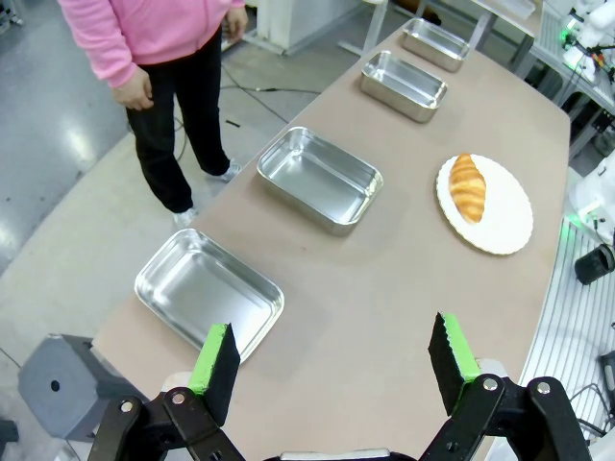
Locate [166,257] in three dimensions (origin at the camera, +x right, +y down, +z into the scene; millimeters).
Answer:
(-196, 31, 461)

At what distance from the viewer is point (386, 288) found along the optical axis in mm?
523

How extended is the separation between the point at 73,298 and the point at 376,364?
1.435m

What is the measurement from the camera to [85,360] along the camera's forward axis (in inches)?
31.76

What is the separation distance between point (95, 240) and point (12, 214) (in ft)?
2.066

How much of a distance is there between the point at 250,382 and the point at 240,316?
0.094 m

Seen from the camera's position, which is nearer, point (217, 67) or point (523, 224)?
point (523, 224)

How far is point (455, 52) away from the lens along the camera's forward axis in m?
0.824

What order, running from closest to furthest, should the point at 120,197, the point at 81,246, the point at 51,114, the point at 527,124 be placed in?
the point at 527,124
the point at 81,246
the point at 120,197
the point at 51,114

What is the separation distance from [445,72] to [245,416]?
2.937ft

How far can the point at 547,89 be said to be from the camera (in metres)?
1.825

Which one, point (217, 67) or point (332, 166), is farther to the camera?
point (217, 67)

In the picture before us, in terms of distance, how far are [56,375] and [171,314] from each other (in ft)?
2.188

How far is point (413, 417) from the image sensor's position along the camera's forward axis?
43.9 centimetres

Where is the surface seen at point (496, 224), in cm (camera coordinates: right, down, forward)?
(36.0, -2.2, 59.8)

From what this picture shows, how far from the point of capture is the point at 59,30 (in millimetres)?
2124

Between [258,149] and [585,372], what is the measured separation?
166.1 cm

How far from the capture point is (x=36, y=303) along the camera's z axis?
127.2 cm

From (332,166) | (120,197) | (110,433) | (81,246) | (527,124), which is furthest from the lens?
(120,197)

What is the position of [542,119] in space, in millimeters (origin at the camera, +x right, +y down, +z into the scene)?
(664, -328, 789)

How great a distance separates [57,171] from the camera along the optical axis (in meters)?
1.562

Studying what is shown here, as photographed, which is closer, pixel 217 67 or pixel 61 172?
pixel 217 67

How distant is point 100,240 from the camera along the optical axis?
144.4 centimetres
